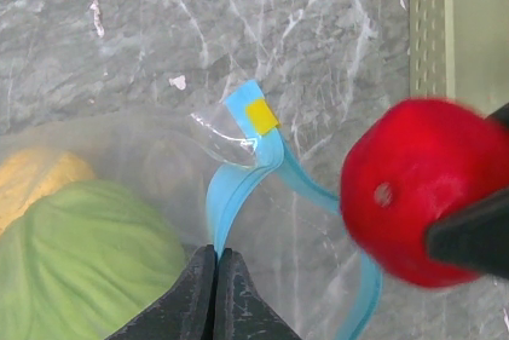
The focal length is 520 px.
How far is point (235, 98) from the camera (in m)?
0.222
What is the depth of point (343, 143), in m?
0.376
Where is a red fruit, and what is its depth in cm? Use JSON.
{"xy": [435, 156], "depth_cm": 17.5}
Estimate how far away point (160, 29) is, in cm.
38.0
